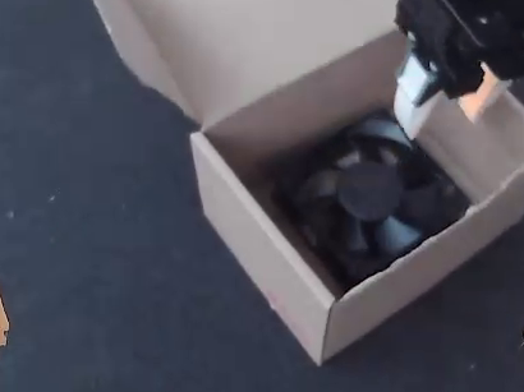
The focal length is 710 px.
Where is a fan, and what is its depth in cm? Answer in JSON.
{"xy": [366, 196], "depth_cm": 43.1}
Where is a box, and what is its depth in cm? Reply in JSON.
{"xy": [256, 19], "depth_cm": 42.1}
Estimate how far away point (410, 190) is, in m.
0.44
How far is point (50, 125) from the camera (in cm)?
50.8
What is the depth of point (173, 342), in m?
0.41
